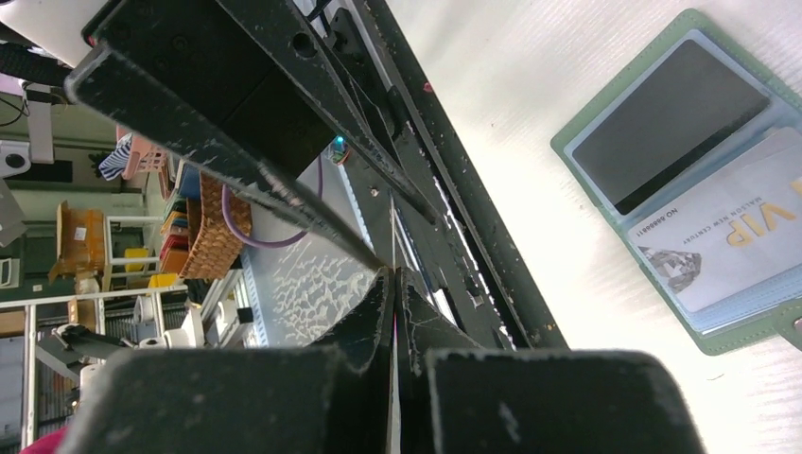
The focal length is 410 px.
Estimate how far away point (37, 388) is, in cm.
327.6
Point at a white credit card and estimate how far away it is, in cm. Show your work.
Pixel: (720, 240)
Edges: (709, 177), (774, 274)
Size in pixels = √((774 − 709)² + (274 − 177)²) = 117 px
True size ≈ 5.4 cm
Distance = focal length × true size ÷ size in pixels = 410 × 5.4 ÷ 117 = 18.9 cm
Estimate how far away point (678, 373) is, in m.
0.228
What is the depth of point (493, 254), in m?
0.330
